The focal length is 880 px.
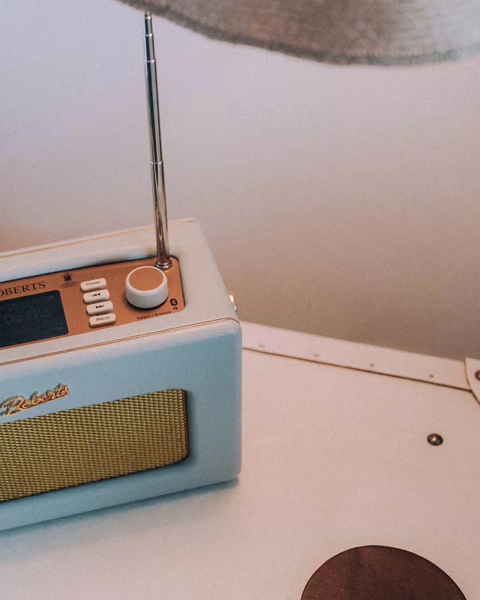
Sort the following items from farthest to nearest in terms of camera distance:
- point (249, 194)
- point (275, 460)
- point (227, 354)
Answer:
point (249, 194)
point (275, 460)
point (227, 354)

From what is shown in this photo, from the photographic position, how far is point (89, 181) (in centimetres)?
106

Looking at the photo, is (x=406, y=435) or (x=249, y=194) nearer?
(x=406, y=435)

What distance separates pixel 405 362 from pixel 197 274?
285mm

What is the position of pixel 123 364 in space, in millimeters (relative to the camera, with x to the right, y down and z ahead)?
(-89, 49, 666)

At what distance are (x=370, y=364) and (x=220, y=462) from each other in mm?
210

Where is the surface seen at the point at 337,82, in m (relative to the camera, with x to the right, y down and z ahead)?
(0.10, -0.22, 0.91)

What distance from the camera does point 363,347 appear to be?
0.92 meters

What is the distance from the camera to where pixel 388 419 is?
85cm

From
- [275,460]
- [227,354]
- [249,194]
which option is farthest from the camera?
[249,194]

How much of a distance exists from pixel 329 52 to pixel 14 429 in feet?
1.37

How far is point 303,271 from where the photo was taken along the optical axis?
1.08 m

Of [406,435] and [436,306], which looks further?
[436,306]

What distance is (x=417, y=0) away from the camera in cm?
38

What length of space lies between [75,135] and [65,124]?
0.02m

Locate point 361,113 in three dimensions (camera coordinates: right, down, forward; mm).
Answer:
(122, -191, 923)

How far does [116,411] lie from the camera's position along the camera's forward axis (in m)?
0.70

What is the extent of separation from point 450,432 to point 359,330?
30cm

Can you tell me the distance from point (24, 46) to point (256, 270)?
15.0 inches

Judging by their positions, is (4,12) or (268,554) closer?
(268,554)

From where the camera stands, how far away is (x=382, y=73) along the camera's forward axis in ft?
2.94

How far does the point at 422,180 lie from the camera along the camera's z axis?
0.96 m

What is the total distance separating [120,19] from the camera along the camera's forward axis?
0.91 m
